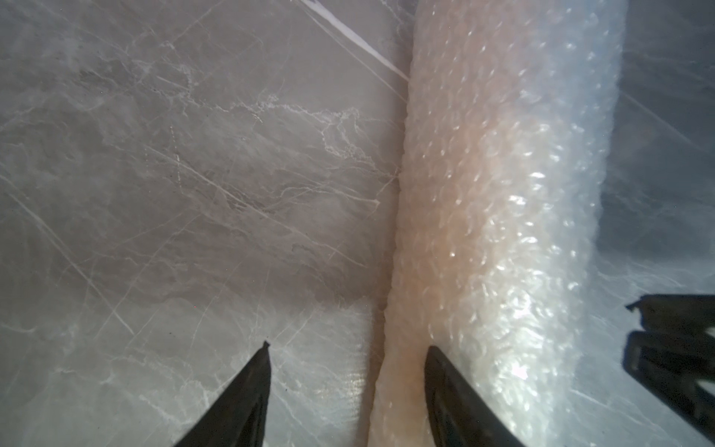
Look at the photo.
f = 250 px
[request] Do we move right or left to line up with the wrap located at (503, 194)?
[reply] right
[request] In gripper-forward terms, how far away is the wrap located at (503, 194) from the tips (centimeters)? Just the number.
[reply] 2.4
